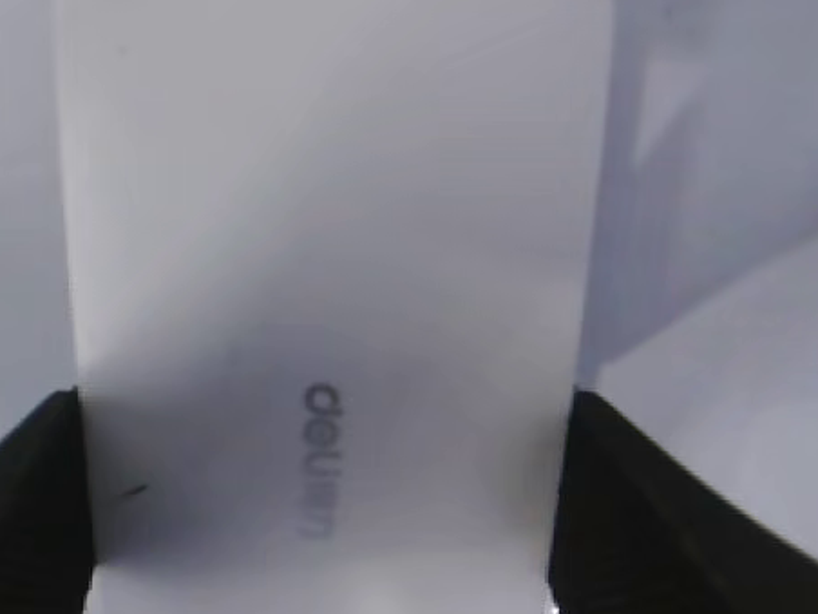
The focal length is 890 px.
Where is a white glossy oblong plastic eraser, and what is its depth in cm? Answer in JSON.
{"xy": [333, 82], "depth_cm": 9.7}
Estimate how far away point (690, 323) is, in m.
0.134
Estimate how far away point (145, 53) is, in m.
0.096
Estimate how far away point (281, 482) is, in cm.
11.2
